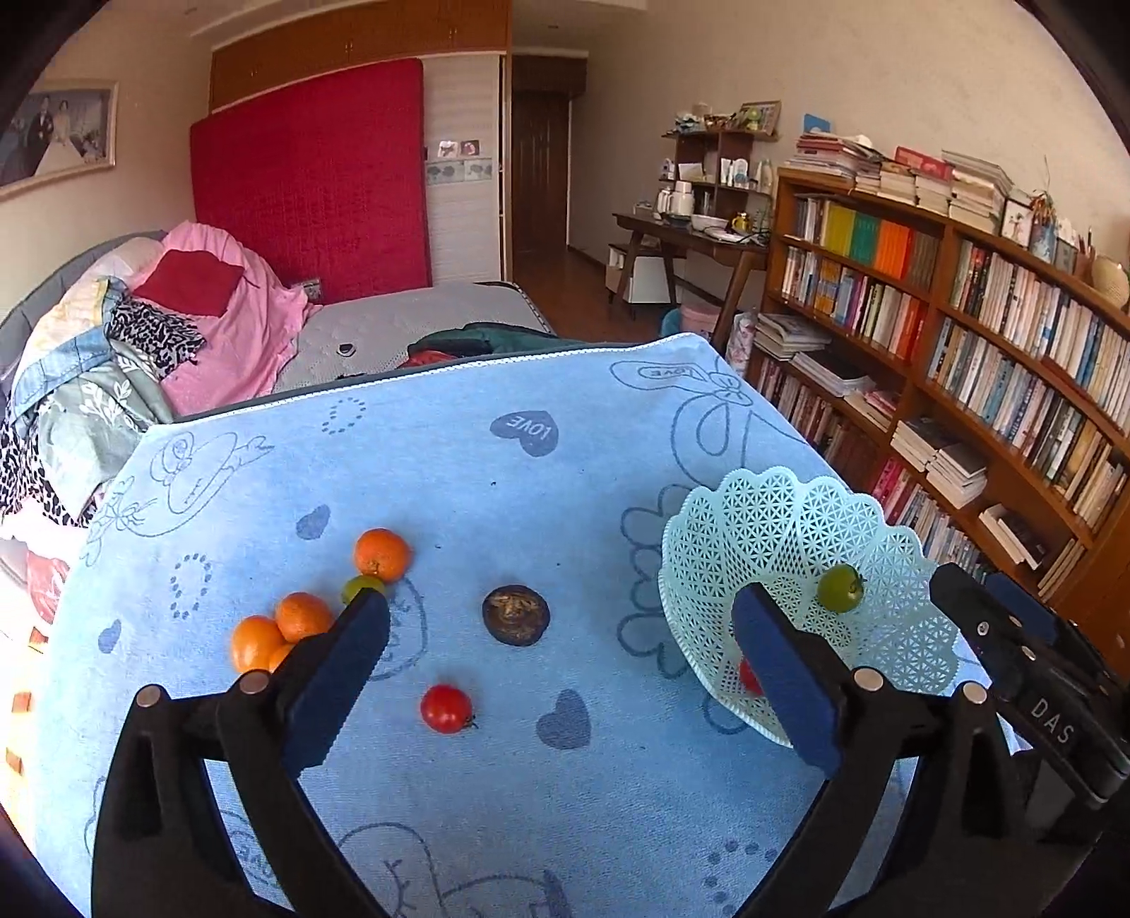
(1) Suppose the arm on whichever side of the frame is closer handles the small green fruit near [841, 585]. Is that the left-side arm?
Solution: no
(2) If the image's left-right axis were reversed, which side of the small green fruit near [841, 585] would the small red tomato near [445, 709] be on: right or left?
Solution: right
